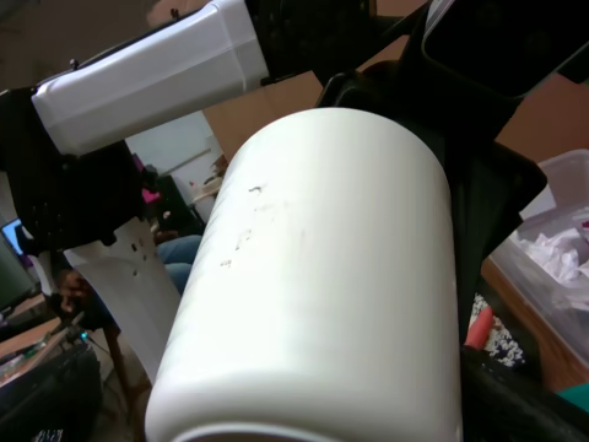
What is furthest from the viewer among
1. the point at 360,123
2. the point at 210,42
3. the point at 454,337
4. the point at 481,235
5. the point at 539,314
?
the point at 539,314

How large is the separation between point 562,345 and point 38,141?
1.845ft

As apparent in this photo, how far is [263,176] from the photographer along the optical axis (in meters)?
0.097

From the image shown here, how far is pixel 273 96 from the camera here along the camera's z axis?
2.726ft

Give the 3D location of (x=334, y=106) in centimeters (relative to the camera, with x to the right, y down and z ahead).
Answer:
(1.5, -4.4, 15.3)

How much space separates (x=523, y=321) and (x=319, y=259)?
1.774ft

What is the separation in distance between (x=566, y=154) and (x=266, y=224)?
690 millimetres

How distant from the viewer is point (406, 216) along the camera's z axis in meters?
0.091

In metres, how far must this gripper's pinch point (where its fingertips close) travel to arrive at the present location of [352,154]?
0.054

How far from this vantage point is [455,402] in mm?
74

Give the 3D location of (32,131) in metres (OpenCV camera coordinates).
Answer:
(-0.194, -0.066, 0.282)

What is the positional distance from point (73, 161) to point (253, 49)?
6.82 inches

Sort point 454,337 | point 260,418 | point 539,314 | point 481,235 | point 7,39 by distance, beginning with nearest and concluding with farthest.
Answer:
point 260,418
point 454,337
point 481,235
point 539,314
point 7,39

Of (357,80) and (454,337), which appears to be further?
(357,80)

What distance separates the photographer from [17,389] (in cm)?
6.6

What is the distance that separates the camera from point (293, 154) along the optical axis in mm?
100

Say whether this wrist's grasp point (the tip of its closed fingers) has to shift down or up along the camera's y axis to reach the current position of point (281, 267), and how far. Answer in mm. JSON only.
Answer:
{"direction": "up", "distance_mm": 26}

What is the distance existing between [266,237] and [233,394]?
0.103ft

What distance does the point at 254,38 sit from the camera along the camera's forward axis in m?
0.229

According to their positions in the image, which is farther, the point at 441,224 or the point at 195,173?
the point at 195,173

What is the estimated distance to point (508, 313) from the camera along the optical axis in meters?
0.542

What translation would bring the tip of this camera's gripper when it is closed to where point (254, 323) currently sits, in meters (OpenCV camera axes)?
(-0.001, -0.017, -0.027)

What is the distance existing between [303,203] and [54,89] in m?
0.275

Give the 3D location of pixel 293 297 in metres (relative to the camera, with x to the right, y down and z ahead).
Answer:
(0.000, 0.014, 0.071)

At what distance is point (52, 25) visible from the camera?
10.687 ft

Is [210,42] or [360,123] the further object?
[210,42]

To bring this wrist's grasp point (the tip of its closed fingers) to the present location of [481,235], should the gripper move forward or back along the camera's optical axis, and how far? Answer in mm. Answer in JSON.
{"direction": "forward", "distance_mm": 37}
